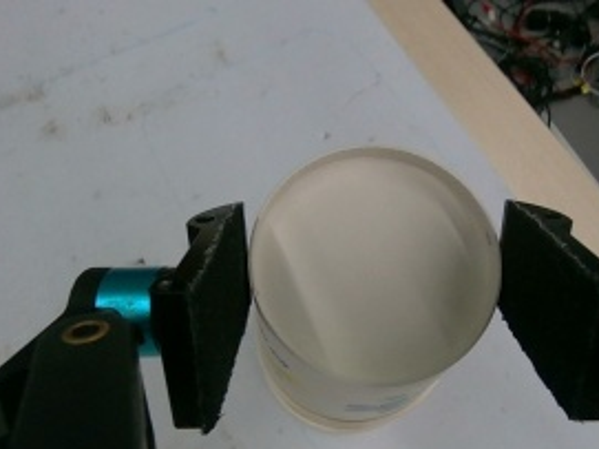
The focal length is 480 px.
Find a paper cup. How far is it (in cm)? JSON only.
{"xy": [376, 264], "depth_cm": 11.2}
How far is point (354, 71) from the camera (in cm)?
37.2
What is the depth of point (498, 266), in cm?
10.8
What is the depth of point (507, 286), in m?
0.111
